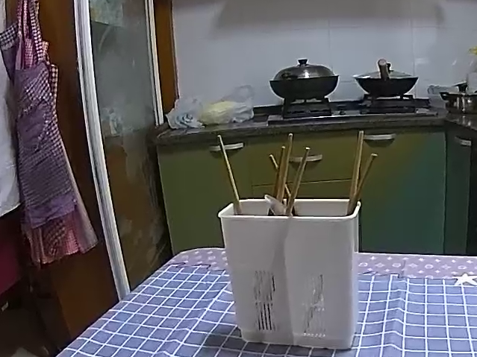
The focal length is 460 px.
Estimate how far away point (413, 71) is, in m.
2.344
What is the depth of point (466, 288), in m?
0.615
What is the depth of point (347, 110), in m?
2.017
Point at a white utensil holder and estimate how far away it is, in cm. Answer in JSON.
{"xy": [291, 267], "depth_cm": 48.0}
